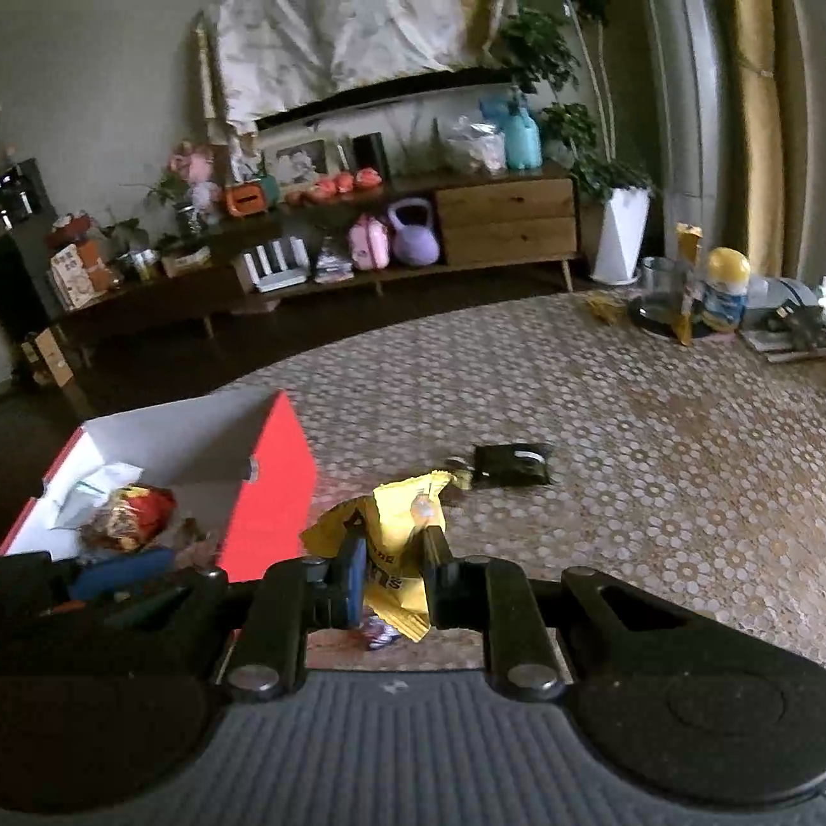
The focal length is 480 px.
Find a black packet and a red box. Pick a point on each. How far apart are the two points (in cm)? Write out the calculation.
Black packet: pixel (499, 466), depth ~ 41.9 cm
Red box: pixel (230, 451), depth ~ 48.5 cm
Gap in the image plane ~ 26.6 cm
Depth gap = 48.5 - 41.9 = 6.6 cm
Straight-line distance = sqrt(gap in the image plane**2 + depth gap**2) = sqrt(26.6**2 + 6.6**2) = 27.4 cm
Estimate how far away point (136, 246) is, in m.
2.056
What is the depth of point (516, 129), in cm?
142.1
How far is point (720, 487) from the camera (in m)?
0.361
